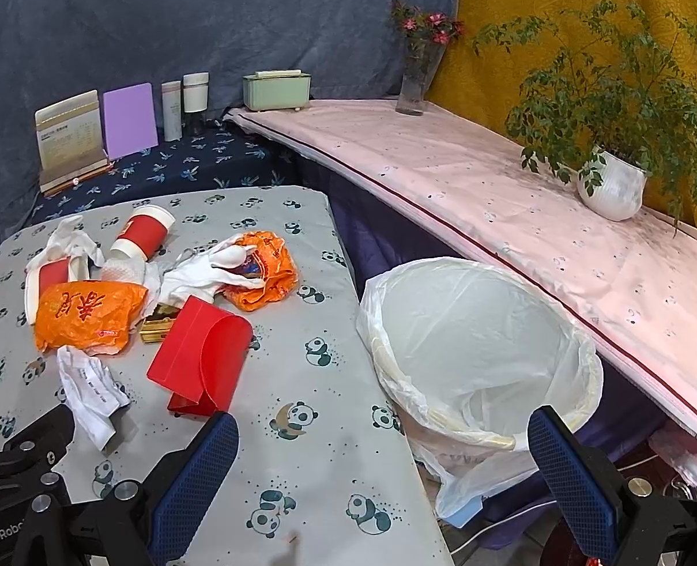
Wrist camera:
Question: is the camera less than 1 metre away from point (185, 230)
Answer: Yes

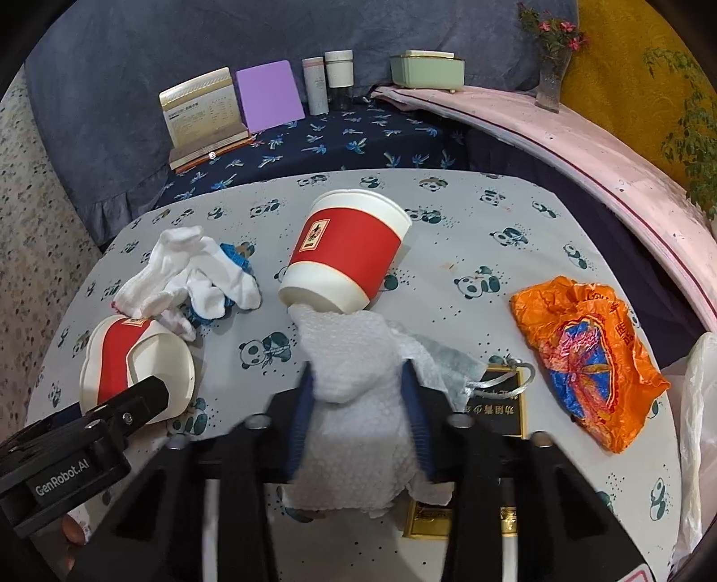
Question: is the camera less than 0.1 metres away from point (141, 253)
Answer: No

